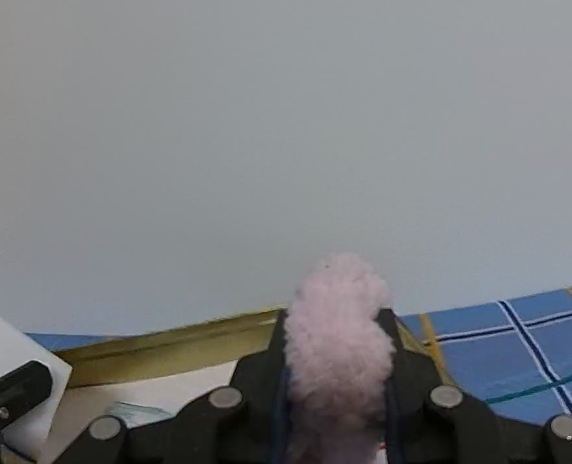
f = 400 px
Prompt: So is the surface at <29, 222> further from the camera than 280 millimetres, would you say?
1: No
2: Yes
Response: 2

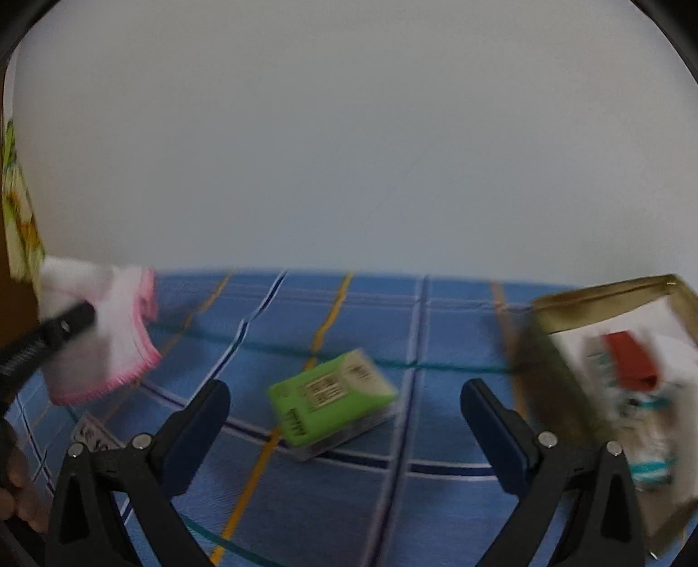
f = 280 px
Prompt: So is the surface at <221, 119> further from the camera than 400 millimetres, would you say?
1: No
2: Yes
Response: 1

